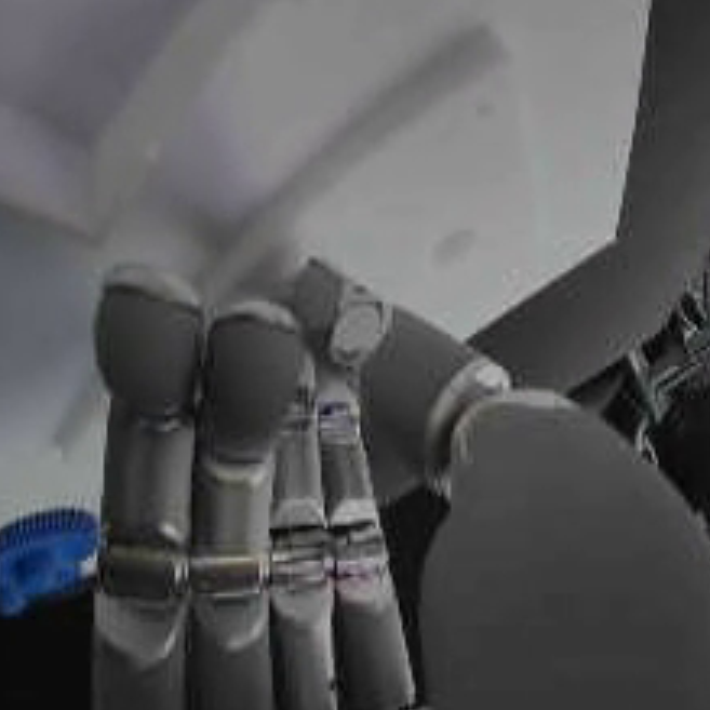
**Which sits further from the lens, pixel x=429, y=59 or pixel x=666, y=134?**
Pixel x=666, y=134 is further away.

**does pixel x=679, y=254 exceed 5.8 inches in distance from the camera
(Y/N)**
Y

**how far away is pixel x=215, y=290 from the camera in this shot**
Looks like 4.8 inches.

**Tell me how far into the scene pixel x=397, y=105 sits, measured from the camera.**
Maybe 4.0 inches.

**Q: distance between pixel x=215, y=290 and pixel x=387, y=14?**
About 2.8 inches.

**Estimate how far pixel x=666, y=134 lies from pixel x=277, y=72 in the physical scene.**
6.6 inches or so.

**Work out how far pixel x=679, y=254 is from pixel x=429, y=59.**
Roughly 12.1 inches in a straight line.

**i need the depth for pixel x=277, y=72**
3.4 inches or so.

